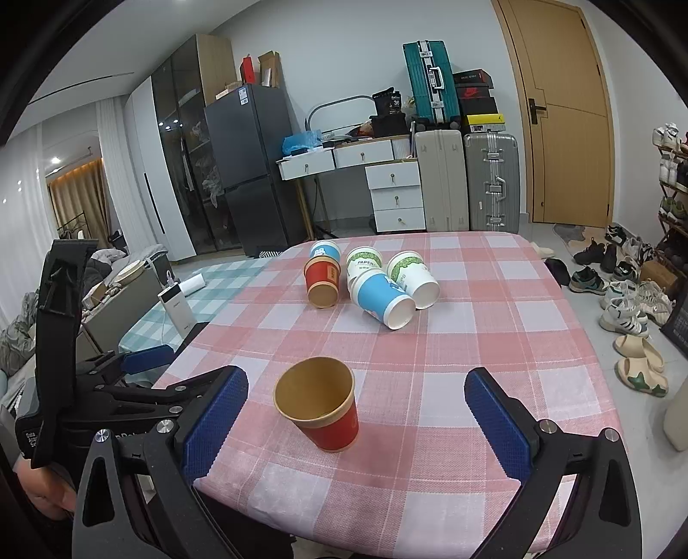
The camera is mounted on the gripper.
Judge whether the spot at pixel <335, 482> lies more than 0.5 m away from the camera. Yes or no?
no
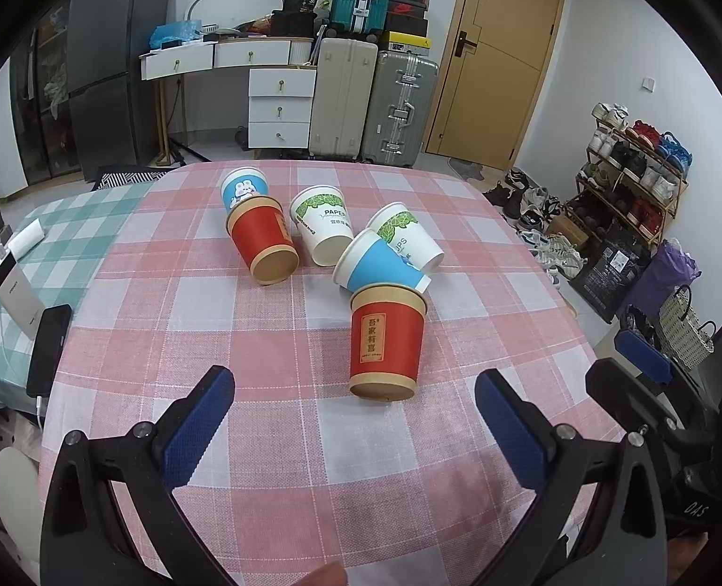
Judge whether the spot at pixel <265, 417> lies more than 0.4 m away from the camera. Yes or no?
no
